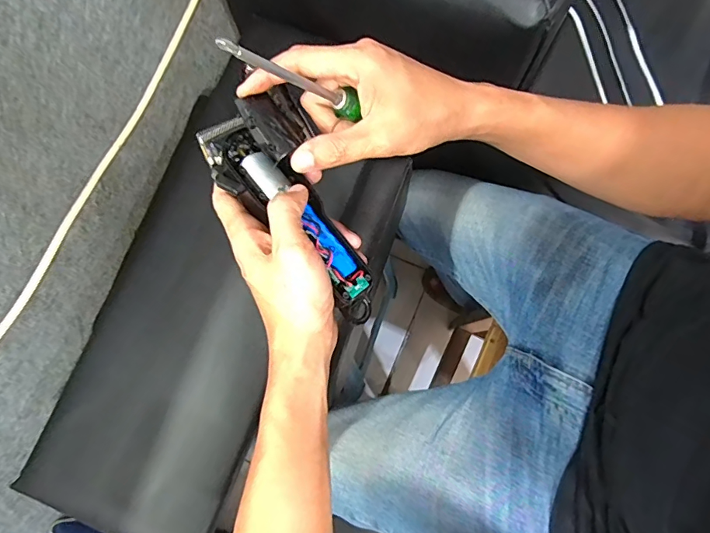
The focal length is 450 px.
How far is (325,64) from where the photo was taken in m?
0.303

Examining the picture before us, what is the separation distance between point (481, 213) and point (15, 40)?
0.530 m

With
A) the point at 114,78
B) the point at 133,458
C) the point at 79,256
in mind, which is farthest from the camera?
the point at 79,256

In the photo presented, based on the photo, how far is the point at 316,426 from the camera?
289 millimetres

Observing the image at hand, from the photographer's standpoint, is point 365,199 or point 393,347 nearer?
point 365,199

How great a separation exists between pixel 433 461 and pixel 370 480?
0.251 ft

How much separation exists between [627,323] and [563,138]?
23.8 centimetres

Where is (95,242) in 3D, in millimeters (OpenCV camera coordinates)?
(-322, -29, 558)

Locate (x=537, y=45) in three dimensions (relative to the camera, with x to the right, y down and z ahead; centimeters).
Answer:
(18.4, -22.3, 45.5)

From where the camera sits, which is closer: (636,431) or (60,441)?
(636,431)

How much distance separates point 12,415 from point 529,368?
616 mm

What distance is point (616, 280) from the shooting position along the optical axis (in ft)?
1.648

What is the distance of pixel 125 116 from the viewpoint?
1.739 ft

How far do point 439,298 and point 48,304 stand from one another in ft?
2.655

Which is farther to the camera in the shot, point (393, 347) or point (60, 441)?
point (393, 347)

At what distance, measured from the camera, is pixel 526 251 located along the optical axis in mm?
560

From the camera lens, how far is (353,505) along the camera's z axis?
0.518 meters

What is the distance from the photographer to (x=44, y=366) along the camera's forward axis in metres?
0.566

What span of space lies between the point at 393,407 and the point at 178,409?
25.1 cm

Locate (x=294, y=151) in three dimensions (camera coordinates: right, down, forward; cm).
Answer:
(-4.3, -8.2, 32.0)

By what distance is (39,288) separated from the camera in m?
0.507

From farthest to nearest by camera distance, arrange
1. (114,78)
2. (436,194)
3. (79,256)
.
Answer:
(436,194) → (79,256) → (114,78)

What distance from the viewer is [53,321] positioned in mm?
548
